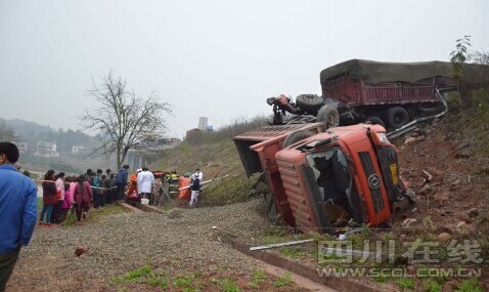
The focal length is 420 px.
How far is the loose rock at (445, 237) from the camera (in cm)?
577.7
